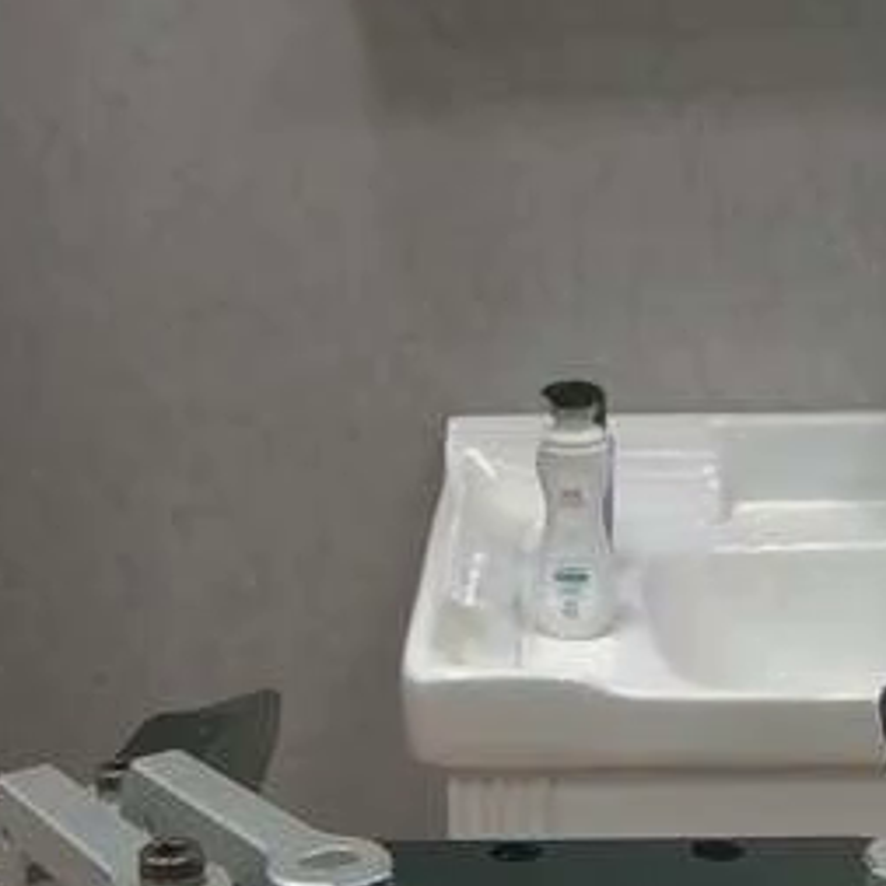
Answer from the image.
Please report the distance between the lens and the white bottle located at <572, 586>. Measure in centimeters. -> Roughly 74.3 centimetres from the viewpoint.
